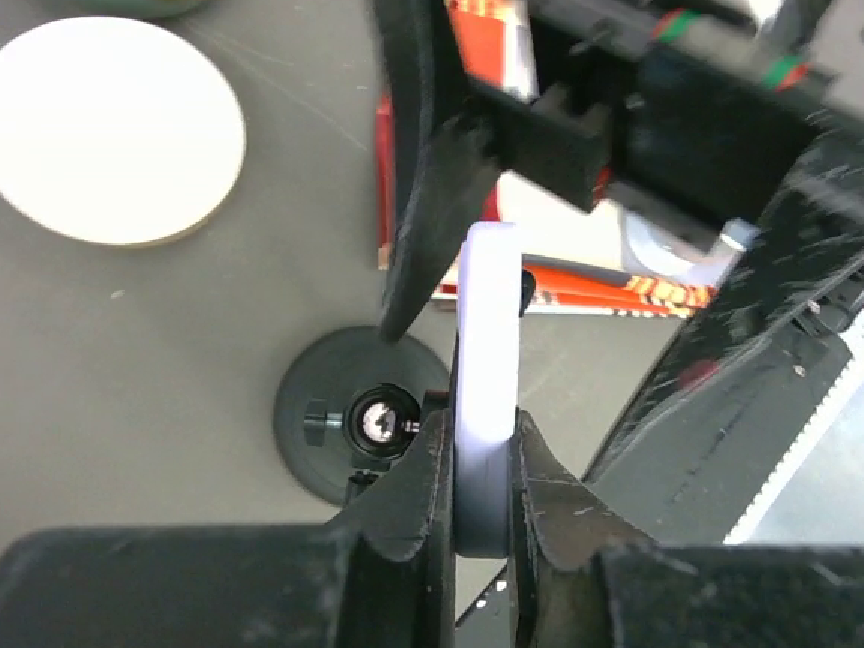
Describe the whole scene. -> The camera looks down past a dark gripper at a grey surface. A slim, pale item is in front of the gripper's jaws, with a white item at the upper left and a black base below it. Black robot-like parts cross the upper right, over some orange and white items.
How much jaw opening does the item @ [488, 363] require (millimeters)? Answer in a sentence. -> From the image, the width of the item @ [488, 363] is estimated at 13 mm.
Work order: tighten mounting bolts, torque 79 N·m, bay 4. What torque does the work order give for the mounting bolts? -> The work order gives a torque of 79 N·m.
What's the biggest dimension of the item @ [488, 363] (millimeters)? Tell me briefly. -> Physically, the item @ [488, 363] is about 71 mm in length.
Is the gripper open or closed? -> The gripper is closed around a slim, pale item.
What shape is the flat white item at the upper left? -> It is round.
